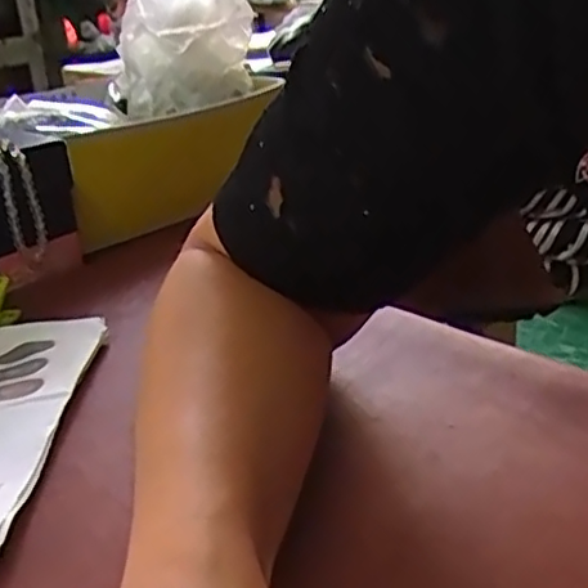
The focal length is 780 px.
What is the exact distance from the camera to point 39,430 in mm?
385

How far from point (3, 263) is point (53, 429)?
22.2 centimetres

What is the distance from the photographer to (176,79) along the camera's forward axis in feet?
2.51

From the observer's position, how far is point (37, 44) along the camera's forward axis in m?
2.45

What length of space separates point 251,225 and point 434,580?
0.546 ft

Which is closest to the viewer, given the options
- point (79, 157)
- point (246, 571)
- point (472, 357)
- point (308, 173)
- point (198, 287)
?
point (246, 571)

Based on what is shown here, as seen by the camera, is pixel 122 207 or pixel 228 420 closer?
pixel 228 420

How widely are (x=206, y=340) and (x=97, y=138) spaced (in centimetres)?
34.2

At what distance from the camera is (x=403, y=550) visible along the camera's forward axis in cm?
30.4

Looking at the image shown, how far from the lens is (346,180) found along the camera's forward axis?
0.32 m

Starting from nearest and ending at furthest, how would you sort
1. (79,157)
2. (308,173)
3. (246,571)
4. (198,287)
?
(246,571) → (308,173) → (198,287) → (79,157)

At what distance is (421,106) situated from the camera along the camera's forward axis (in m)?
0.29

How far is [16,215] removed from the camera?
0.56 m

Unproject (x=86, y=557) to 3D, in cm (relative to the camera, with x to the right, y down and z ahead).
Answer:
(-8.3, 10.5, 30.8)

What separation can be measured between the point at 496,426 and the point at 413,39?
187 millimetres

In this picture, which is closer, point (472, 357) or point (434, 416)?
point (434, 416)

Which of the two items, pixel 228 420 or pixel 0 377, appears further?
pixel 0 377

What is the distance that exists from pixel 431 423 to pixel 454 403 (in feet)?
0.07

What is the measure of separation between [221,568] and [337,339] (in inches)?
7.44

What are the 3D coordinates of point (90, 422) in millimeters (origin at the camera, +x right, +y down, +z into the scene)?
(-106, 67, 402)

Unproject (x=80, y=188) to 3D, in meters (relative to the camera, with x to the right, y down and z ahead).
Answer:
(-0.166, -0.082, 0.599)

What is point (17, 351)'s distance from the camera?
0.46 m

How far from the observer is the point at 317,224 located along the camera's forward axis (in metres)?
0.33
